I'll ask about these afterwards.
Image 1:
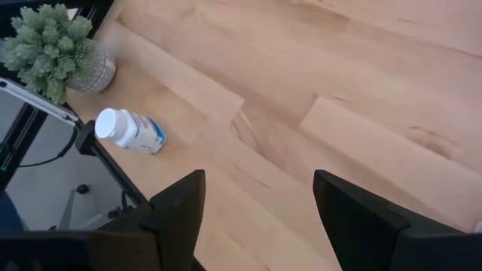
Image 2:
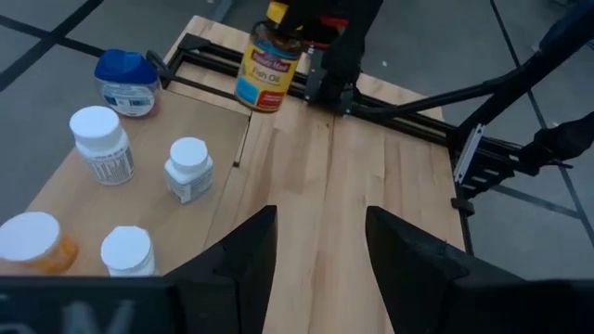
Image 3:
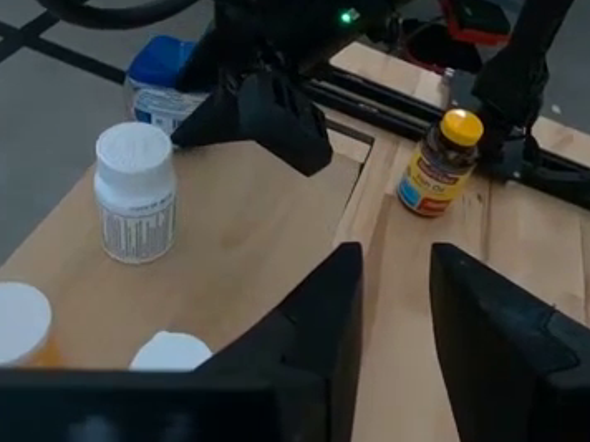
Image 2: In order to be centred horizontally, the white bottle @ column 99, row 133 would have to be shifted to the right.
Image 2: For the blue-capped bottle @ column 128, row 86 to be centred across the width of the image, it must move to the right.
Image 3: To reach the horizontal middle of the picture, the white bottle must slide right.
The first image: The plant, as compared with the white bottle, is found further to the left in the image.
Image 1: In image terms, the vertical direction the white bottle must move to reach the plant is up.
